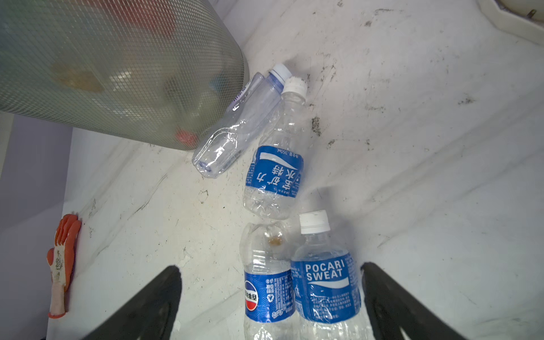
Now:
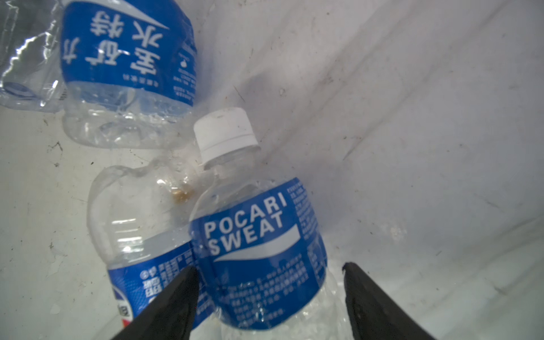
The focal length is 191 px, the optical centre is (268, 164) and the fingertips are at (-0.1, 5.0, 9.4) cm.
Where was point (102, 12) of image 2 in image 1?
[277, 165]
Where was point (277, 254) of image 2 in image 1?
[338, 288]
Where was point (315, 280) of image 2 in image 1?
[354, 308]
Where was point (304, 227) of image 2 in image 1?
[351, 279]
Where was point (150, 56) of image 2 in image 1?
[289, 182]
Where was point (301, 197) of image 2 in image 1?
[350, 264]
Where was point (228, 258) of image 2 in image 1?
[315, 283]
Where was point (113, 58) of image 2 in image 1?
[276, 182]
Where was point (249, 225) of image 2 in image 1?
[326, 271]
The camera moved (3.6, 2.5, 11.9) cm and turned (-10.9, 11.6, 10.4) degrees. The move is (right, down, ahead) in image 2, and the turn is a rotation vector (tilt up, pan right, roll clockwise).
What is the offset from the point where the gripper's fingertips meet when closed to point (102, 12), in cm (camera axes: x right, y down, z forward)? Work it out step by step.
In image 1: (277, 165)
Lens distortion: small
With the camera's turn undone = (277, 165) rotated by (10.9, -11.6, -10.4) degrees = (235, 130)
Disparity in x = 235 − 102 = 133 px
Pixels from centre = 235 − 268 = -33 px
Depth = (focal length × move right − pixels from centre × move ahead) ÷ disparity = (191 × 3.6 − (-33) × 11.9) ÷ 133 = (687.6 − (-392.7)) ÷ 133 = 1080.3 ÷ 133 = 8.1 cm
Right of the camera ≈ -7.1 cm
Down from the camera ≈ -6.1 cm
From the fingertips = (right, down, depth) − fingertips = (-7.1, -6.1, 8.1) − (-0.1, 5.0, 9.4) = (-7.0, -11.1, -1.3) cm
Between the fingers? no
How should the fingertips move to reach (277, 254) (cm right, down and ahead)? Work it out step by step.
In image 1: (338, 288)
Lens distortion: small, but non-square pixels can throw off triangulation
Depth by eye ≈ 7.5 cm
Right of the camera ≈ 0.3 cm
Down from the camera ≈ 3.3 cm
From the fingertips = (right, down, depth) − fingertips = (0.3, 3.3, 7.5) − (-0.1, 5.0, 9.4) = (0.4, -1.7, -1.9) cm
Between the fingers? no
